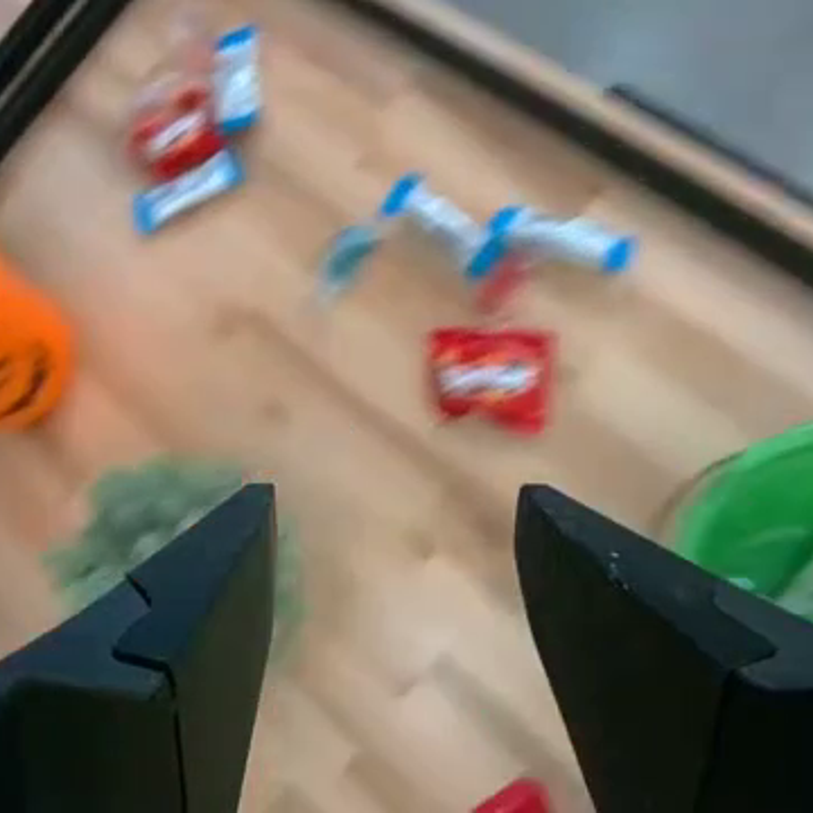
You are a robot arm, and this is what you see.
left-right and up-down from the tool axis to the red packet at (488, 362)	Right by 0.08 m; down by 0.09 m.
